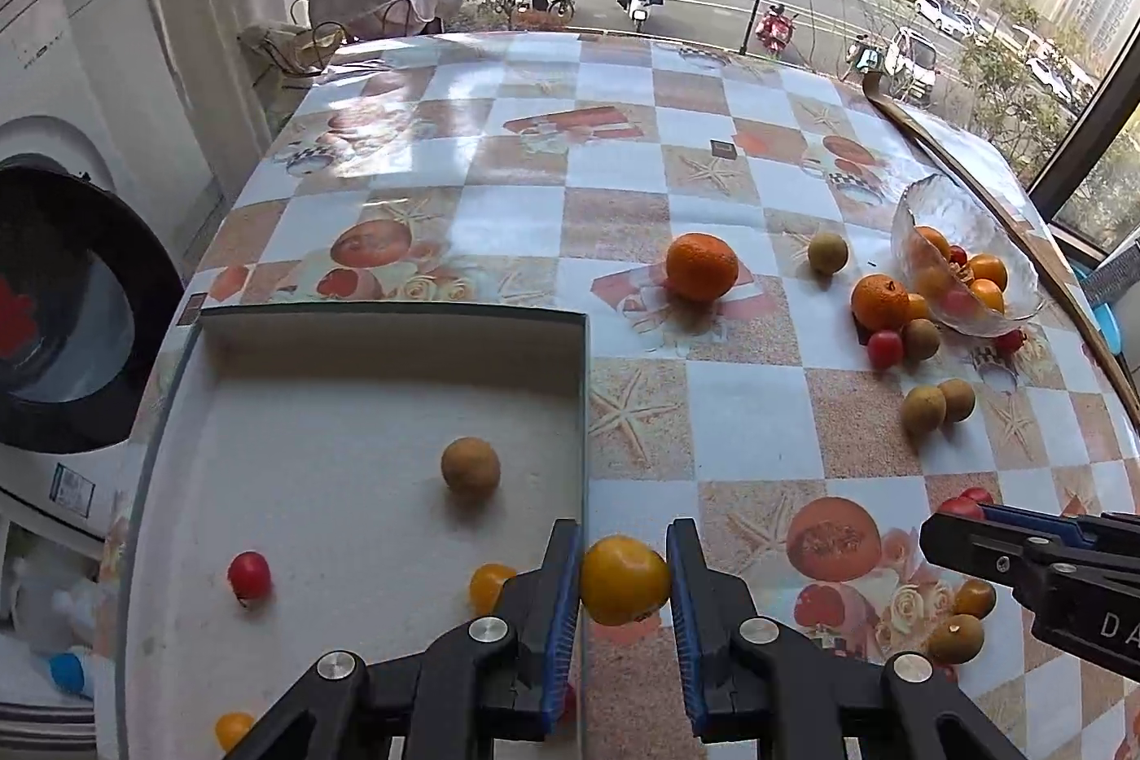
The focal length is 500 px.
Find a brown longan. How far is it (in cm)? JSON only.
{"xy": [470, 467], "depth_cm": 18.7}
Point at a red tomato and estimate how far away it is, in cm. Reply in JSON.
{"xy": [250, 575], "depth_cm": 15.5}
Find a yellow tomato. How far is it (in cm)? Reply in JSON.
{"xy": [624, 579], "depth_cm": 10.3}
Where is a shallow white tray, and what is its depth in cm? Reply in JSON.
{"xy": [320, 410], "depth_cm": 20.9}
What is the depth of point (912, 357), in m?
0.266
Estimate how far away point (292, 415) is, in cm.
20.6
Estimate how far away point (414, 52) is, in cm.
36.6
